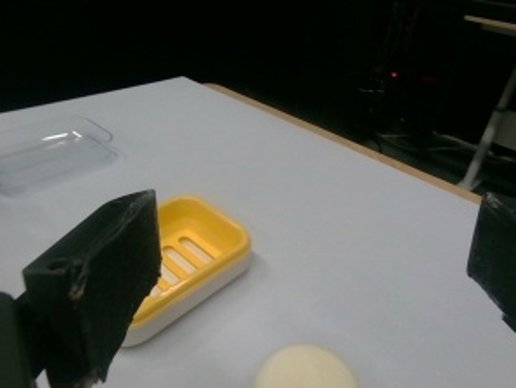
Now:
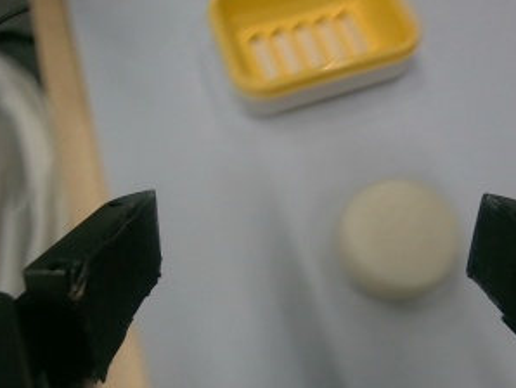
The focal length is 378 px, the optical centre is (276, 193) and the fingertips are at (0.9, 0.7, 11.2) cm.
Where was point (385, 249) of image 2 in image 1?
out of view
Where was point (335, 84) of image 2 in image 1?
[196, 292]
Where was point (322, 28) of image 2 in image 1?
[169, 255]
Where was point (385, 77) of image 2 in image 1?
[236, 274]
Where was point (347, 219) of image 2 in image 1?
out of view
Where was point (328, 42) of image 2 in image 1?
[178, 264]
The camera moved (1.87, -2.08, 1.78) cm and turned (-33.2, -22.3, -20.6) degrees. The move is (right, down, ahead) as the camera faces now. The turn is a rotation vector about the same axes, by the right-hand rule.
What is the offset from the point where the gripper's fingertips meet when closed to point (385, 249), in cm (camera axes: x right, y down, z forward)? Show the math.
Same point in image 1: out of view, so can't triangulate
Depth ≈ 19.5 cm
Right of the camera = (x - centre x) * depth / focal length = (385 - 276) * 19.5 / 378 = 5.6 cm
Down from the camera = (y - centre y) * depth / focal length = (249 - 193) * 19.5 / 378 = 2.9 cm
From the fingertips = (right, down, depth) - fingertips = (5.6, 2.9, 19.5) - (0.9, 0.7, 11.2) = (4.7, 2.2, 8.3) cm
Is that point where the fingertips would close? no
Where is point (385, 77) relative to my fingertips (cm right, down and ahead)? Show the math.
Same point in image 1: (236, 274)
Lens distortion: small
Corrected for the turn = (236, 274) rotated by (33.2, 22.3, 20.6) degrees = (404, 56)
Parallax in y = 56 - 77 = -21 px
Pixels from centre = 56 - 193 = -137 px
Depth = (focal length * move down - pixels from centre * move ahead) / parallax = (378 * (-2.08) - (-137) * 1.78) / (-21) = (-786.24 - (-243.86)) / (-21) = -542.38 / (-21) = 25.8 cm
Right of the camera = (x - centre x) * depth / focal length = (385 - 276) * 25.8 / 378 = 7.4 cm
Down from the camera = (y - centre y) * depth / focal length = (77 - 193) * 25.8 / 378 = -7.9 cm
From the fingertips = (right, down, depth) - fingertips = (7.4, -7.9, 25.8) - (0.9, 0.7, 11.2) = (6.5, -8.6, 14.6) cm
Is that point where the fingertips would close? no
